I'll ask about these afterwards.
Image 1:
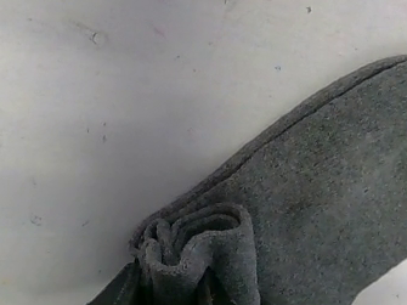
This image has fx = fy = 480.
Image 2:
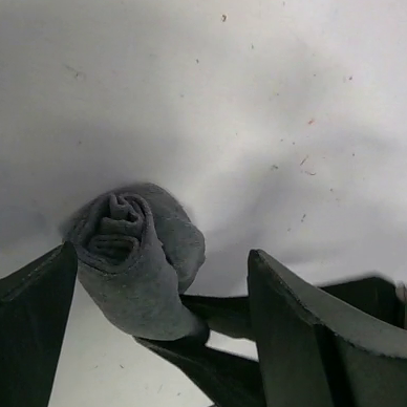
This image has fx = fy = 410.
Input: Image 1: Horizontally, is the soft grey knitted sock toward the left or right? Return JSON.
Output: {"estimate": "right"}
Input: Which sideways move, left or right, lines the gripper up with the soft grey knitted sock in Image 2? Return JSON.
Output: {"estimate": "left"}
